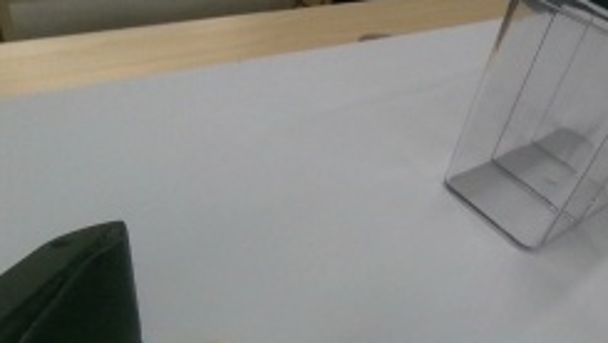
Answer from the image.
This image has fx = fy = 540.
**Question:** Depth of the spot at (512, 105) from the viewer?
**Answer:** approximately 22.4 cm

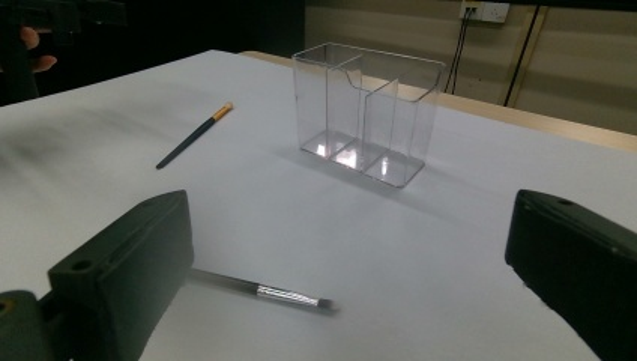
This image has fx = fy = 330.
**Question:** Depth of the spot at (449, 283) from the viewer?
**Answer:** approximately 21.5 cm

